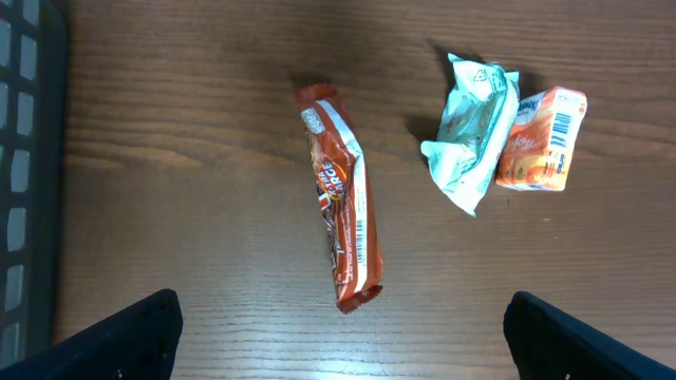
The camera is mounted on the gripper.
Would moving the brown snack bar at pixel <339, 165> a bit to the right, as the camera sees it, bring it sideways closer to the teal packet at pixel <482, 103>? yes
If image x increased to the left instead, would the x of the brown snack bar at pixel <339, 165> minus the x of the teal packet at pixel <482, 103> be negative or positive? positive
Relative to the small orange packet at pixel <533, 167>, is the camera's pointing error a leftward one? yes
